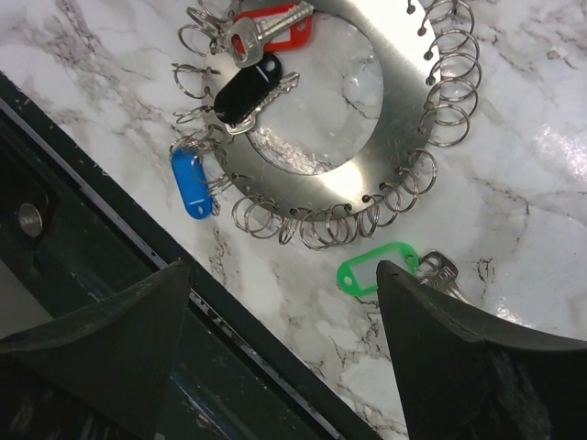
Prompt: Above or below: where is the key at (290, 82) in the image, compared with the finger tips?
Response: Above.

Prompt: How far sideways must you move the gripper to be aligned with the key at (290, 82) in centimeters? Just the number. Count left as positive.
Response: -0.4

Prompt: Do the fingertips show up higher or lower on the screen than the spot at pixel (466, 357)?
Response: Higher.

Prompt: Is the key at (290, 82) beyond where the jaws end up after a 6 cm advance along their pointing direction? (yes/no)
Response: Yes.

